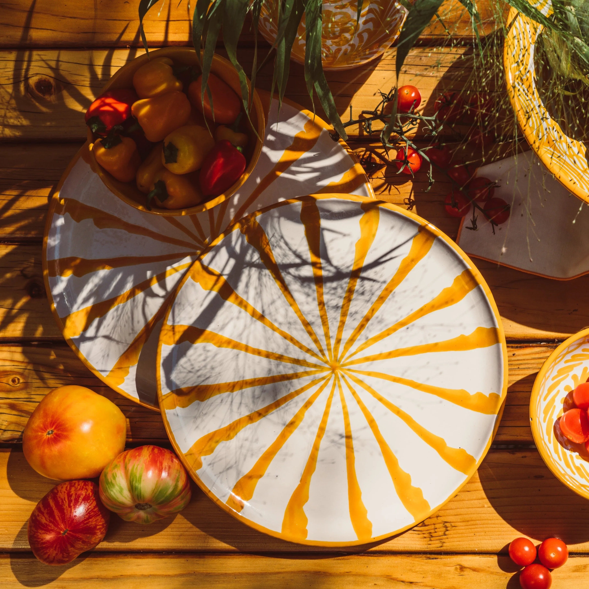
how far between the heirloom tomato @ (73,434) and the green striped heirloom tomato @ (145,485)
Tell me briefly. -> About 7.6cm apart.
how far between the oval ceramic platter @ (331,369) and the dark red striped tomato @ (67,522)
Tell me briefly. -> About 26.6cm apart.
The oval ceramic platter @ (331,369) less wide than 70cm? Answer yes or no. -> yes
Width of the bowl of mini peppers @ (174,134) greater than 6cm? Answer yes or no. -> yes
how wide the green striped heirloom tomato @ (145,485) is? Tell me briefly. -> Around 7.8cm across.
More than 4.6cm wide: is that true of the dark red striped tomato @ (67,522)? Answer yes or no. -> yes
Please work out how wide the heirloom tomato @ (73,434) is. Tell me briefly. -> Just about 9.3cm.
